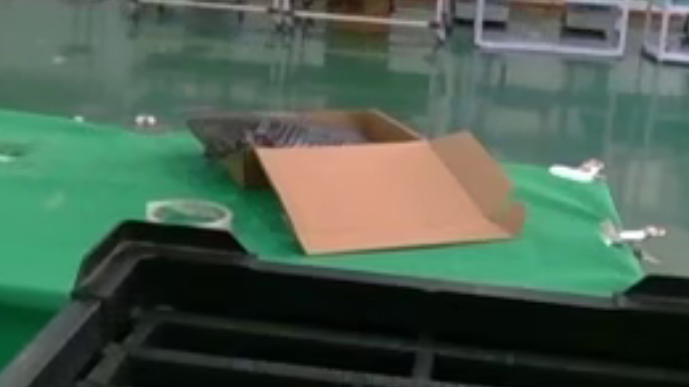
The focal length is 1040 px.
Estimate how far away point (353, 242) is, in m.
1.085
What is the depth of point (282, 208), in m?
1.183
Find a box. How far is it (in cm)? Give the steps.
Location: (398, 192)
Endpoints: (270, 187), (503, 169)
Size in the image = √((503 − 270)² + (187 − 169)²) = 234 px
Actual size ≈ 27.2 cm
Distance from the camera = focal length × actual size / size in the image = 1040 × 27.2 / 234 = 120.9 cm
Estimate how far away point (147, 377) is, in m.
0.480
